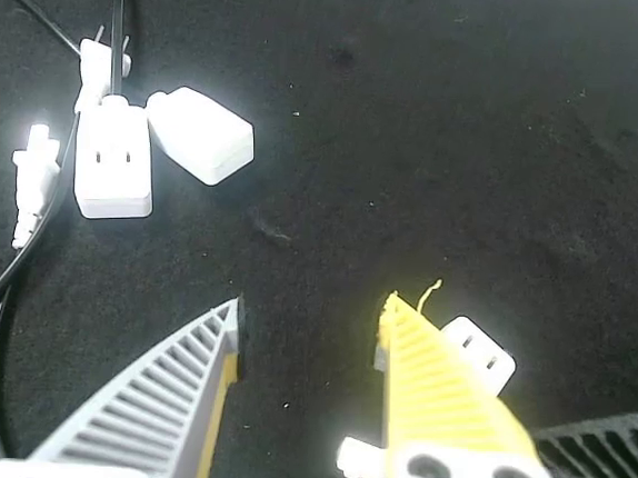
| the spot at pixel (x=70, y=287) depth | 205 millimeters |
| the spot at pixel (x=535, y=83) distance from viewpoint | 337 millimeters |
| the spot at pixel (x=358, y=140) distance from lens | 280 millimeters |
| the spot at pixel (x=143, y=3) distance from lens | 303 millimeters |
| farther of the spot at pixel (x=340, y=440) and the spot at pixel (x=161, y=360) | the spot at pixel (x=340, y=440) |
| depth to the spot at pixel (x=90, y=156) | 216 millimeters |
